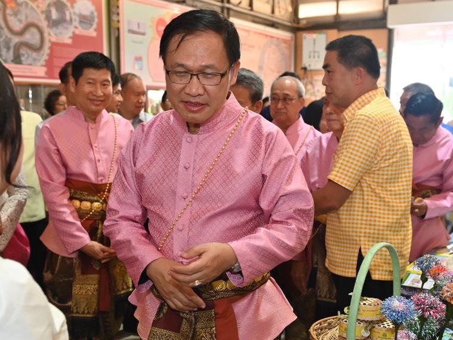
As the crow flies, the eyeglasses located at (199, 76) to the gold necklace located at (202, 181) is 0.8 ft.
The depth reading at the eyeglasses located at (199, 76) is 5.2 ft.
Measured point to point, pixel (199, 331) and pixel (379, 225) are 2.9 ft apart.
